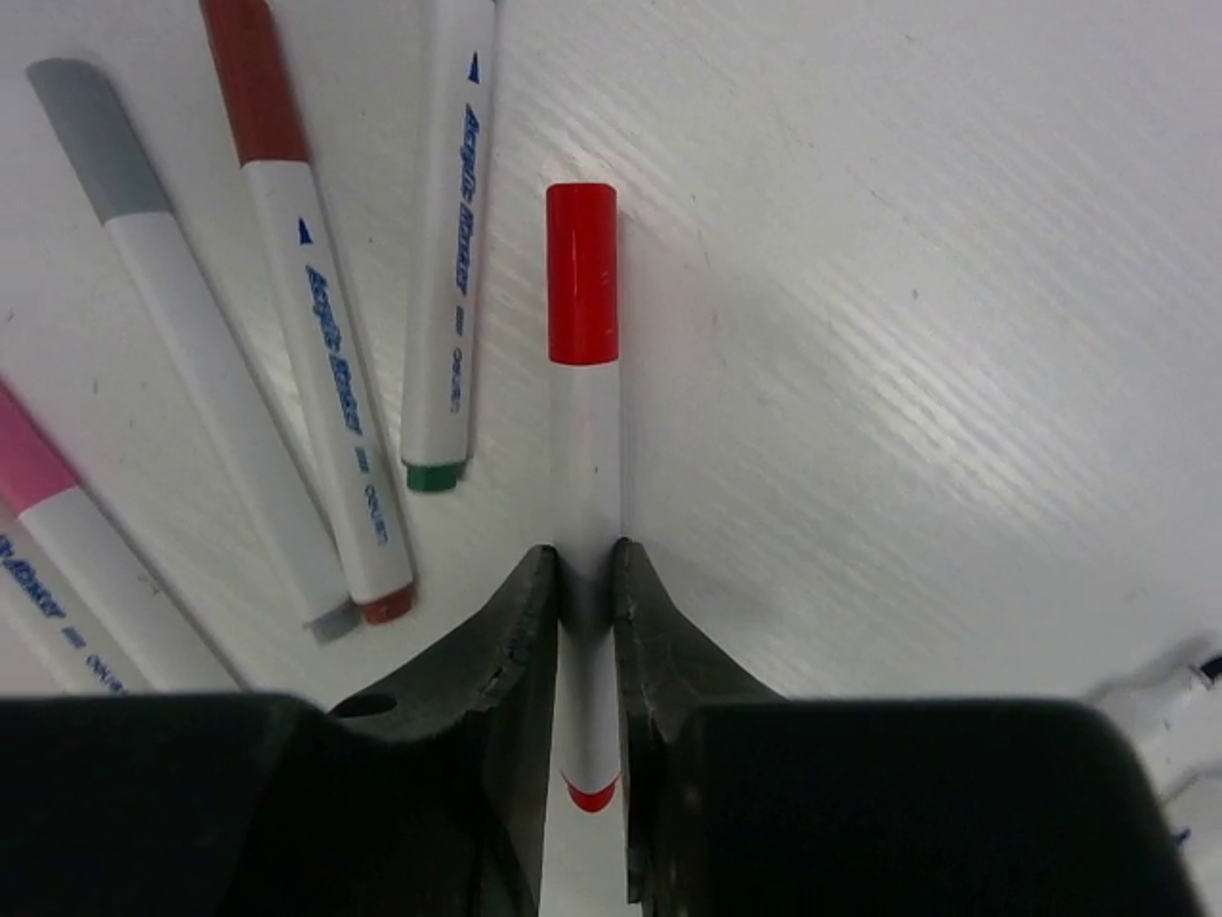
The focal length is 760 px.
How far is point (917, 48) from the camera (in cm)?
13.4
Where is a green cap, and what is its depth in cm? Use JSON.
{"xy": [426, 478], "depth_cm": 14.9}
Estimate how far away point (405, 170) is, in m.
0.144
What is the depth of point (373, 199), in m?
0.145
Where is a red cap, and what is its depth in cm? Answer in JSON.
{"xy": [583, 277], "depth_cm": 12.9}
